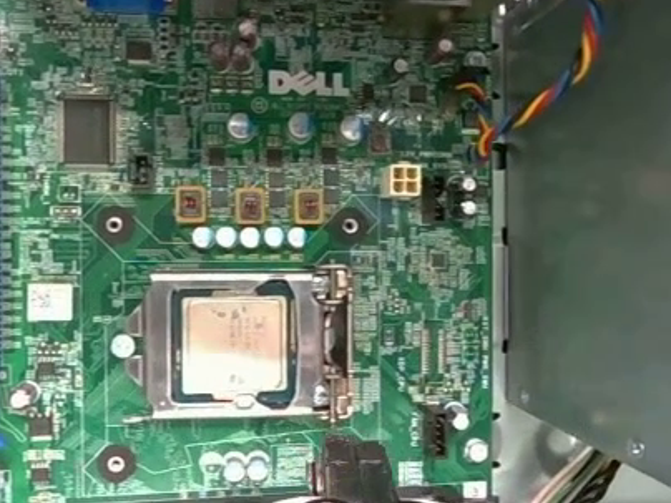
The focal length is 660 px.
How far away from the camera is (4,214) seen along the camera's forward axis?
0.655 ft

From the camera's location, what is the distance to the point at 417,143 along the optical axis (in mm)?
223

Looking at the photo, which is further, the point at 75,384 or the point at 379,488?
the point at 75,384

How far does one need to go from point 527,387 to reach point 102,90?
0.169 metres

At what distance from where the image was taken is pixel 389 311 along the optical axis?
221mm

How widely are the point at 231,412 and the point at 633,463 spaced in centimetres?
11.5

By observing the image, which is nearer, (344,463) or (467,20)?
(344,463)

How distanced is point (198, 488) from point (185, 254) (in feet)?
0.248

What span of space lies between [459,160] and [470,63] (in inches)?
1.28

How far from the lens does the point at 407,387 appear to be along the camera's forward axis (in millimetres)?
222

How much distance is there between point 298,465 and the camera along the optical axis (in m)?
0.215

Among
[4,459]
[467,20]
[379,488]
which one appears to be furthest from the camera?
[467,20]

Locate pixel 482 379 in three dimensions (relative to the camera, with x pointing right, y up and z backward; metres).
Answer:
(0.050, -0.044, -0.226)

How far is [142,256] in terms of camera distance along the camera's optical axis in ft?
0.679

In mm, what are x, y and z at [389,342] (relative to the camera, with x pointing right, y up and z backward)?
(18, -31, -221)

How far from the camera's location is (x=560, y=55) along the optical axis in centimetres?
19.9

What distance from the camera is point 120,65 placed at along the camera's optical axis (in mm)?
206
